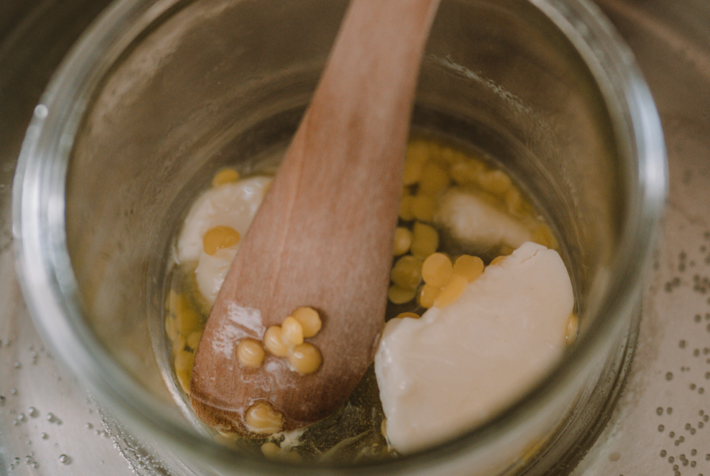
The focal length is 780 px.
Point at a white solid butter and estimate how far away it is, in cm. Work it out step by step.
Position in the image: (474, 350)
Edge pixels: (387, 423), (565, 270)
Size in the image = √((565 − 387)² + (423 − 270)²) = 235 px
Physical size ≈ 3.7 cm
Distance from the camera = focal length × physical size ÷ size in the image = 780 × 3.7 ÷ 235 = 12.3 cm
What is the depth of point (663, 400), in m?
0.14
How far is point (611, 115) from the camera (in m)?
0.12
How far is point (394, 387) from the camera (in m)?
0.12
